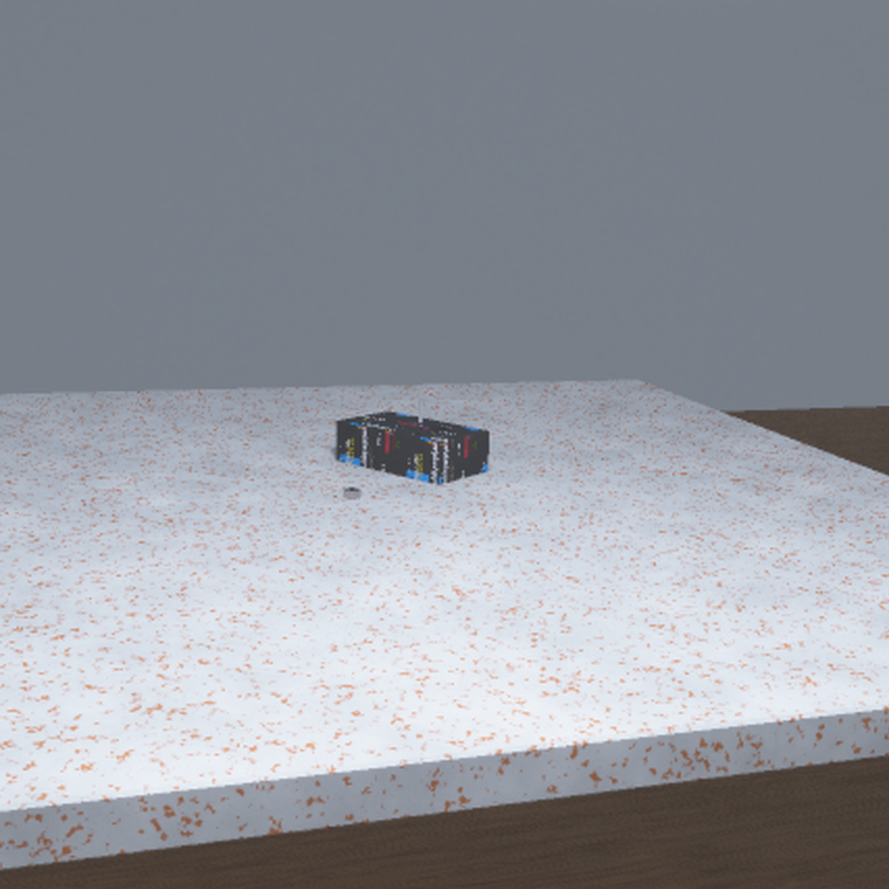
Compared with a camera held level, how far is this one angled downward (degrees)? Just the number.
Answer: 13
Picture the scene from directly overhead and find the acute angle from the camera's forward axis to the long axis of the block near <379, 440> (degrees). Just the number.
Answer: 50
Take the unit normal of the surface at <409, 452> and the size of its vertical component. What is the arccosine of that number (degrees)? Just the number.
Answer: 90
